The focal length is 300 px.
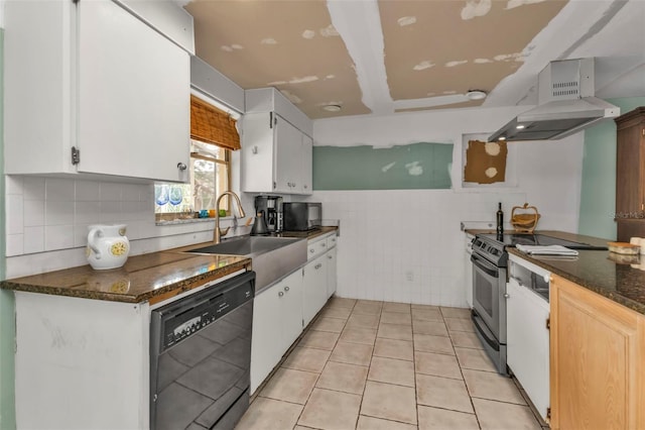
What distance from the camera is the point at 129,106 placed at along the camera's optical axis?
1.30 meters

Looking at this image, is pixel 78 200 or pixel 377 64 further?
pixel 377 64

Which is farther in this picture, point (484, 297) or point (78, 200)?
point (484, 297)

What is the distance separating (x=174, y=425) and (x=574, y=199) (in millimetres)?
3931

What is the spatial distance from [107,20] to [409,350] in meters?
2.76

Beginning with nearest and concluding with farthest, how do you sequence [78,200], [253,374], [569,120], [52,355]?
[52,355] < [78,200] < [253,374] < [569,120]

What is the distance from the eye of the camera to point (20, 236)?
3.96 ft

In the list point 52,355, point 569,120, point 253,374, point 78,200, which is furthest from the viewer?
point 569,120

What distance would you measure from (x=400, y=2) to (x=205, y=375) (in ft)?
6.75

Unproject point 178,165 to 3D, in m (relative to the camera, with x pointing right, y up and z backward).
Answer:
(-0.76, 0.27, -1.59)

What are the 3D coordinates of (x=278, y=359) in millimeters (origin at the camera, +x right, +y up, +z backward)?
(-301, -994, -2062)

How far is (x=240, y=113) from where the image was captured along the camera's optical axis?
2787 mm

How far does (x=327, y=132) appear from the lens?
392 cm

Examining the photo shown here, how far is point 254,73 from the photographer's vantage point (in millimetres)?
2447

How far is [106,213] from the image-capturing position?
5.09 feet

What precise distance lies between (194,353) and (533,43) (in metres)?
2.68

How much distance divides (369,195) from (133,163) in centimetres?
281

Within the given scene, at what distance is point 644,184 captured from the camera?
8.73 ft

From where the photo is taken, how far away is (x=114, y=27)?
48.1 inches

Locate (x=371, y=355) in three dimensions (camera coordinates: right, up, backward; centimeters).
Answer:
(39, -111, -238)

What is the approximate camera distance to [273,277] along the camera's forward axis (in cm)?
195

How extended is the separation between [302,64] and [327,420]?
2.39 meters

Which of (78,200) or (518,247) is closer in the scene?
(78,200)
